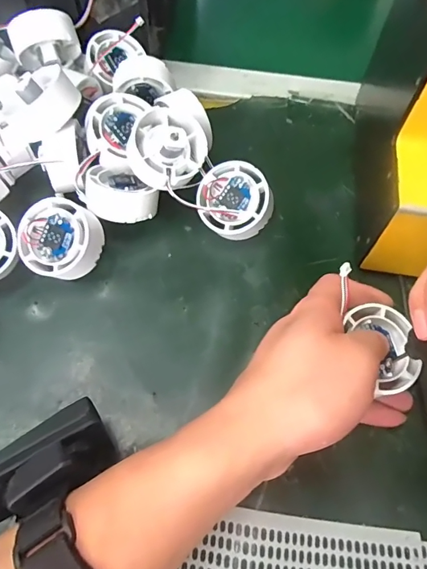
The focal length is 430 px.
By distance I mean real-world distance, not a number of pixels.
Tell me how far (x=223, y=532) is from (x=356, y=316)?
14.5cm

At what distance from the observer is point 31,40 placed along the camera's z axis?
359mm

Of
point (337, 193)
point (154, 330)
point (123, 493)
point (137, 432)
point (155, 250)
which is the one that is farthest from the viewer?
point (337, 193)

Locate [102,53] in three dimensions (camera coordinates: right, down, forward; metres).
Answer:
(-0.099, -0.206, 0.386)

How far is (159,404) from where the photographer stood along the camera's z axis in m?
0.278

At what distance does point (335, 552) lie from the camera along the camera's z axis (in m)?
0.238

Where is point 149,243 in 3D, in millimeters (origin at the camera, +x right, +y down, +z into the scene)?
(-50, -32, 338)

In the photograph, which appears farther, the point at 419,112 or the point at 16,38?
the point at 16,38

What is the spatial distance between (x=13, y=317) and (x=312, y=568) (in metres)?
0.244

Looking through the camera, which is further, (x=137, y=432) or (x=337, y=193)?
(x=337, y=193)

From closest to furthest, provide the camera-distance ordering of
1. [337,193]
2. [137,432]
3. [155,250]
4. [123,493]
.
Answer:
[123,493] → [137,432] → [155,250] → [337,193]

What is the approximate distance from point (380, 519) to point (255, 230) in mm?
205

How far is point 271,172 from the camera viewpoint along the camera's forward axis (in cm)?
38.0

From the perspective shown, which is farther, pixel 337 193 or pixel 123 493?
pixel 337 193

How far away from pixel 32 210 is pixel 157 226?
0.303 feet

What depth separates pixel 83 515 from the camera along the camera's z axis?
0.605 feet

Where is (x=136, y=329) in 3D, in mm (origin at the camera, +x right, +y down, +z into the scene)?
(-53, 31, 300)

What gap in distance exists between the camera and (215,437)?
0.190m

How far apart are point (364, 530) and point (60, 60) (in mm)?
420

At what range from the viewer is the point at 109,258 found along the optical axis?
1.082ft

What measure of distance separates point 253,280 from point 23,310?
166 millimetres

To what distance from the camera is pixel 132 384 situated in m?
0.283

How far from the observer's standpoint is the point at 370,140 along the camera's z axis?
1.252 feet
